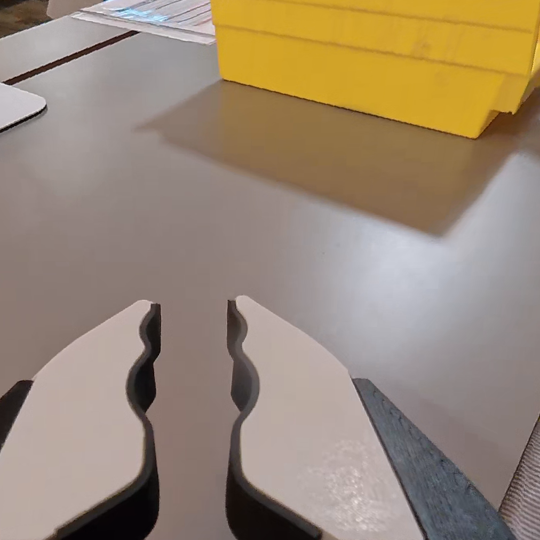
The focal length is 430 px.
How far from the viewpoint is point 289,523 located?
0.203ft

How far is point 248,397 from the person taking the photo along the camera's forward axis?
0.10 meters

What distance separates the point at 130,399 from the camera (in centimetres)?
8.3

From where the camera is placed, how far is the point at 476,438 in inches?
7.70

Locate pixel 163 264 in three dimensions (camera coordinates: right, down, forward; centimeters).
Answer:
(-7.1, -0.2, 27.4)

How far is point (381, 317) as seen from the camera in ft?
0.81

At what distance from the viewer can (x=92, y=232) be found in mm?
298

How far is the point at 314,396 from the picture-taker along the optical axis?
0.294 feet

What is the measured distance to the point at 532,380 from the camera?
8.72 inches

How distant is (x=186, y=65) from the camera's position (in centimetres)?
53.9

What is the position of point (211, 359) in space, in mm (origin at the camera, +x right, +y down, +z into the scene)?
(-32, 48, 220)

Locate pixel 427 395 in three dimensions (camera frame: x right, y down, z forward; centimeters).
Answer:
(7.2, 6.2, 21.1)
